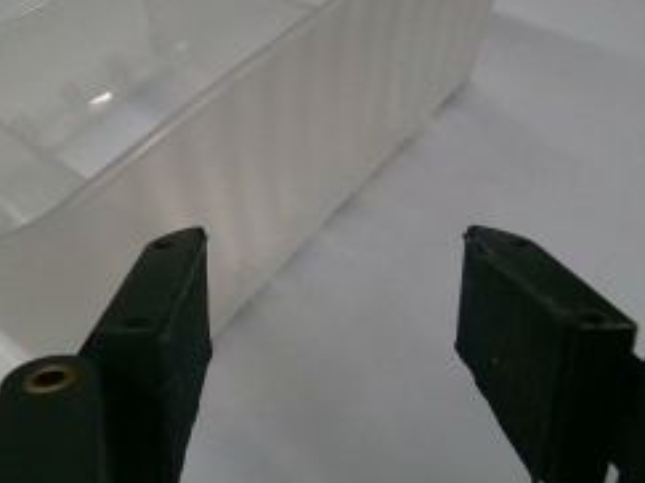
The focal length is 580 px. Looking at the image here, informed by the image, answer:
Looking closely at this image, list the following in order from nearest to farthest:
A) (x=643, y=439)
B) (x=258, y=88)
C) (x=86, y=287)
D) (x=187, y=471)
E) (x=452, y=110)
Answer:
(x=643, y=439) → (x=86, y=287) → (x=258, y=88) → (x=187, y=471) → (x=452, y=110)

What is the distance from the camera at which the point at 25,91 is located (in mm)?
222

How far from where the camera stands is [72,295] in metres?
0.097

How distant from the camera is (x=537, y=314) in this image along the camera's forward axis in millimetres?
78

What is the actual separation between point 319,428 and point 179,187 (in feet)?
0.289

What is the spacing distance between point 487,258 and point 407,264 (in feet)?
0.380

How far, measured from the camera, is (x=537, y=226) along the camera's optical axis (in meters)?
0.217

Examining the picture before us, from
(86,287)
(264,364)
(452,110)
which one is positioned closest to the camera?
(86,287)

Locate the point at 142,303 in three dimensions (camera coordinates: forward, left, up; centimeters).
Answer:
(7.3, 2.3, -0.8)

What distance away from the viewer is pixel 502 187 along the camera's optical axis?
9.04 inches

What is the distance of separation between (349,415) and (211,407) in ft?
0.136

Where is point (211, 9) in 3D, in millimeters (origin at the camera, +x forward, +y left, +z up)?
(228, 45, 94)

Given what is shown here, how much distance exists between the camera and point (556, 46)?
0.286 metres

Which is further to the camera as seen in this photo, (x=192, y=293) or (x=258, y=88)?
(x=258, y=88)

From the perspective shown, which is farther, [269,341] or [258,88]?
[269,341]

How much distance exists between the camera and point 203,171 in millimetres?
128

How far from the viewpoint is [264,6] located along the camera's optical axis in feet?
0.702

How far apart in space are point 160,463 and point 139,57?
0.228m

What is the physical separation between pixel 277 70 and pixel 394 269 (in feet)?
0.315

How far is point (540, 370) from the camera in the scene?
77 mm

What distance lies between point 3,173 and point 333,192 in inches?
4.46

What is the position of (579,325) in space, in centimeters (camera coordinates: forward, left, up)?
(7.1, -3.1, -1.0)

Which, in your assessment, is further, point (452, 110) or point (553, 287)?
point (452, 110)
